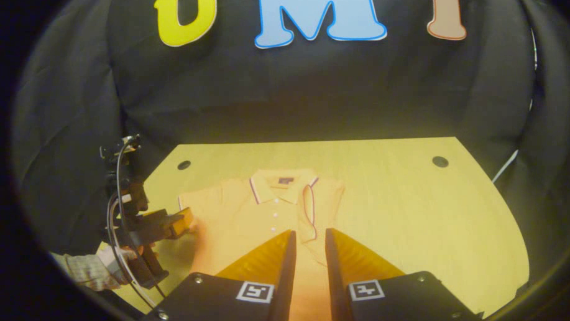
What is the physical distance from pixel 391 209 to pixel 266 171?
0.354m

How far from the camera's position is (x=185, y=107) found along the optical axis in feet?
2.292

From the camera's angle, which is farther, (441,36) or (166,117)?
(166,117)

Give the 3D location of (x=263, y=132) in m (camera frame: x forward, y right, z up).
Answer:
(0.700, -0.077, 0.111)

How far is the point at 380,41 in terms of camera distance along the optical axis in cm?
39.0

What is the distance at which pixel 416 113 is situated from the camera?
0.515 meters

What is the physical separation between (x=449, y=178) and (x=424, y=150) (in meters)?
0.156

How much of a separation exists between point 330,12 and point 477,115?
591 millimetres

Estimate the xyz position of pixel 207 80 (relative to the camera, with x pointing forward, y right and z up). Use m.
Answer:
(0.597, -0.274, 0.302)

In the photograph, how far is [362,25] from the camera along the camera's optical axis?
369 millimetres

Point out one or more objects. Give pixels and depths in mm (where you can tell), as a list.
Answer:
- checked sleeve (91, 268)
- shirt (247, 215): 441 mm
- folded sleeve (323, 204): 435 mm

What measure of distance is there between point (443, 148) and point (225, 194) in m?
0.684

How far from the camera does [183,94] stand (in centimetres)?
65.7

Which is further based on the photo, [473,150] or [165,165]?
[165,165]

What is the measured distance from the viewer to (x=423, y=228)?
312 millimetres

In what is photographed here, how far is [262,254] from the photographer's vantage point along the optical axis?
11.2cm

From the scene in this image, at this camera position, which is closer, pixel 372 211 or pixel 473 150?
pixel 372 211

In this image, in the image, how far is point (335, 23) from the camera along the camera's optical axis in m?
0.384
